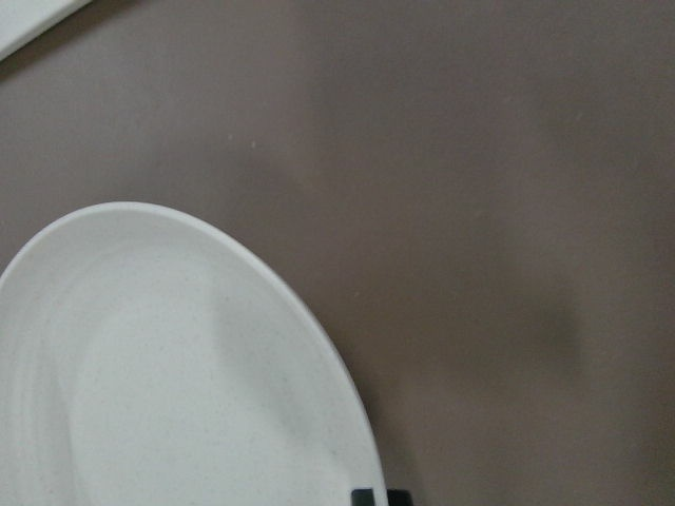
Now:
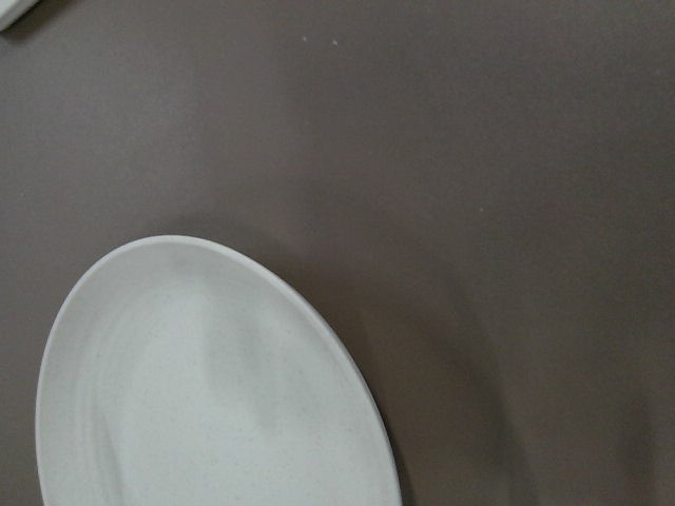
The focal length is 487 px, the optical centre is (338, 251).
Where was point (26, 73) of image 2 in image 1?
out of view
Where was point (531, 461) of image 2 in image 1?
hidden
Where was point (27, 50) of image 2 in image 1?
out of view
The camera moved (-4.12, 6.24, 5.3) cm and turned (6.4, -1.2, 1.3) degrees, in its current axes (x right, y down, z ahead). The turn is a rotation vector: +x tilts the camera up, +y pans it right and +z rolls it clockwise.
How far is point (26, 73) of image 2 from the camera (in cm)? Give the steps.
Same point in image 1: out of view, so can't triangulate
Estimated depth ≈ 29.2 cm
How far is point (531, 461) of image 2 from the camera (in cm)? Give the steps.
Same point in image 1: hidden, so can't triangulate
Estimated depth ≈ 15.9 cm
